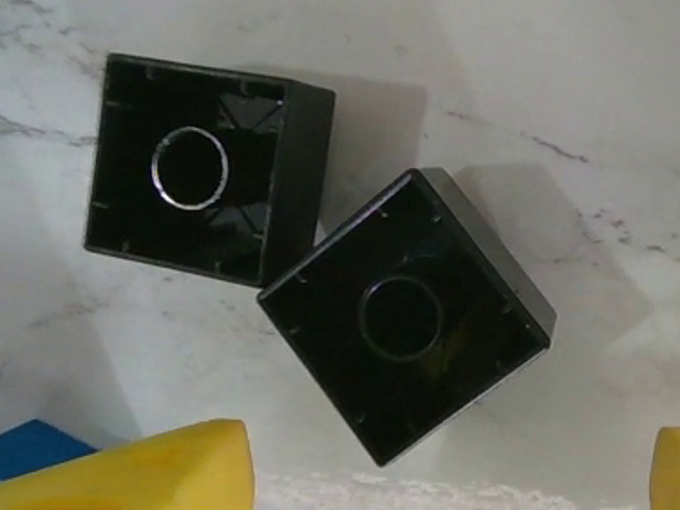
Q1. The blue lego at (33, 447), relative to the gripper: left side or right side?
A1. Left

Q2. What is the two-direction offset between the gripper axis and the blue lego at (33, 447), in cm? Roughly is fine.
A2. 8 centimetres to the left and 3 centimetres down

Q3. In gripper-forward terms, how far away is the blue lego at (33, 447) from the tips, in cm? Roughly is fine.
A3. 3 centimetres

